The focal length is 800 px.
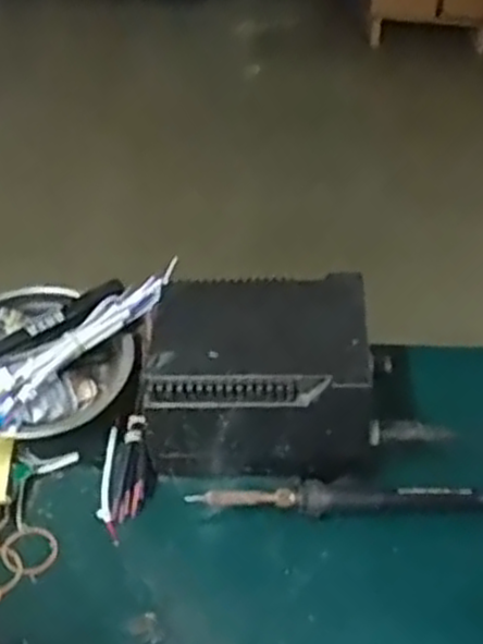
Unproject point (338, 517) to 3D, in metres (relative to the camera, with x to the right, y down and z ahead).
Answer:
(0.062, 0.124, 0.496)

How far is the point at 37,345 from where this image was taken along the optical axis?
525 mm

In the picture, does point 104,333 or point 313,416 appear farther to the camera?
point 104,333

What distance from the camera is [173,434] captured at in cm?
49.5

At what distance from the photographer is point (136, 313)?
22.03 inches

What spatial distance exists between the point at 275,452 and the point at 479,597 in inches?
6.01

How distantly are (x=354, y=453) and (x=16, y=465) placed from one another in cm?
21.7

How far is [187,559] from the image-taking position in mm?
476

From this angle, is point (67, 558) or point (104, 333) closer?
point (67, 558)

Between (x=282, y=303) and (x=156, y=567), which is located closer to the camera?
(x=156, y=567)

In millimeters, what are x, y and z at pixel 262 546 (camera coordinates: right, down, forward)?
(13, 140, 487)

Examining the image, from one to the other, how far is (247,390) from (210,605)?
0.416 ft

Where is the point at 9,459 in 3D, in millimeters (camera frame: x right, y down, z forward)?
(-150, 90, 517)

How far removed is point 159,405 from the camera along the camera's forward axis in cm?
48.3

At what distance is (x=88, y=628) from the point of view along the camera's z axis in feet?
1.444

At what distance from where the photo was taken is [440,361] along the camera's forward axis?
0.612 meters

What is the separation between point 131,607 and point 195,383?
13.5 cm

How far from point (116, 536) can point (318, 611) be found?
131mm

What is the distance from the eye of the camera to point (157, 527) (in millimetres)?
496

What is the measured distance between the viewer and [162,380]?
48.1 cm
